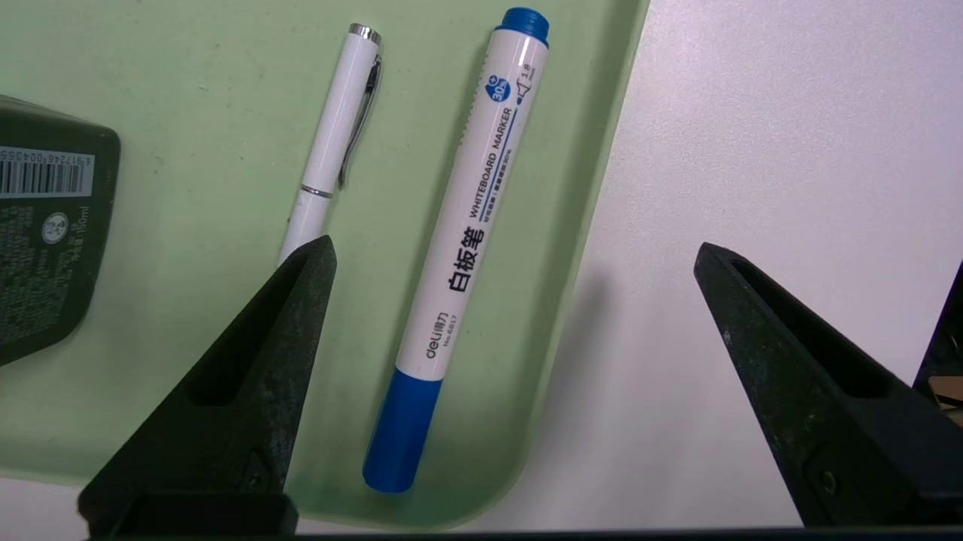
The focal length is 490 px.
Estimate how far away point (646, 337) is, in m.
0.162
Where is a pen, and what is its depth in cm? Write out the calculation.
Position in the image: (324, 135)
Opposite edges: (313, 141), (350, 153)
Size in the image = sqrt((350 - 313)^2 + (153 - 141)^2) = 39 px
Real size ≈ 1.1 cm
Depth = focal length * real size / size in the image = 490 * 1.1 / 39 = 13.8 cm
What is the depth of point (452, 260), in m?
0.135
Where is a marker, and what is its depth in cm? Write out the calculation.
Position in the image: (473, 203)
Opposite edges: (430, 242), (482, 258)
Size in the image = sqrt((482 - 430)^2 + (258 - 242)^2) = 54 px
Real size ≈ 1.5 cm
Depth = focal length * real size / size in the image = 490 * 1.5 / 54 = 13.6 cm
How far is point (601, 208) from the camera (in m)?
0.153
